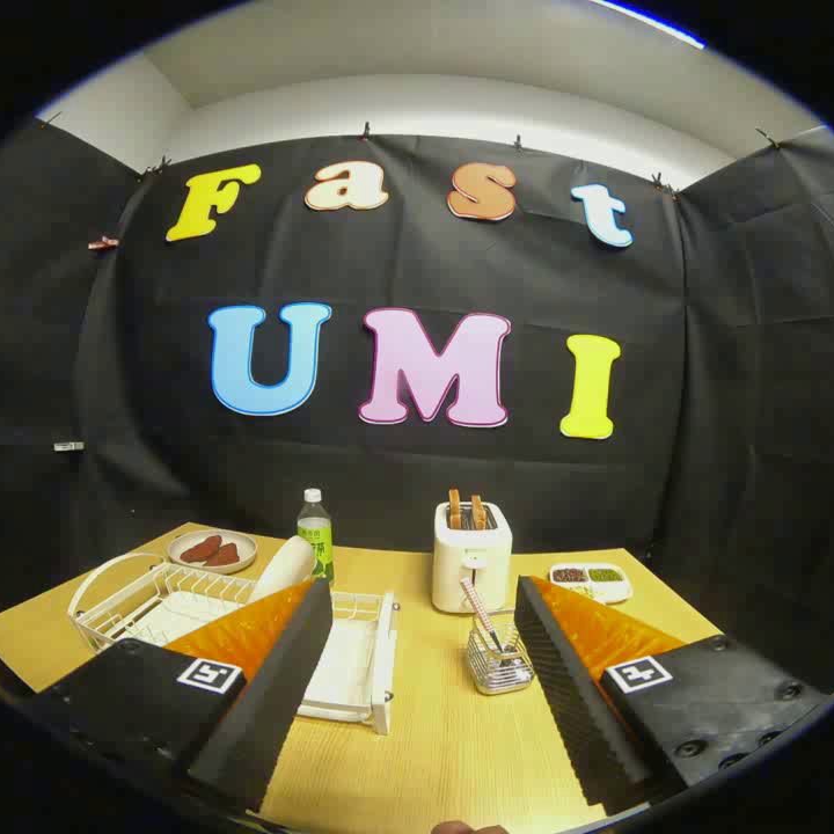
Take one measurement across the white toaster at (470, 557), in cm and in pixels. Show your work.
Real size: about 11.4 cm
Endpoints: (434, 557), (510, 557)
Size in the image = 510 - 434 = 76 px
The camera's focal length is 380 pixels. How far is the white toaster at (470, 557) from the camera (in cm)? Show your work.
Depth = focal length * real size / size in the image = 380 * 11.4 / 76 = 57.0 cm
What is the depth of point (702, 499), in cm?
82.4
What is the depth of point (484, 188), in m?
0.836
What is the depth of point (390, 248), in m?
0.834
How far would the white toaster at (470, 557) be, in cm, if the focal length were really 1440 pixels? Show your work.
Depth = focal length * real size / size in the image = 1440 * 11.4 / 76 = 216.0 cm
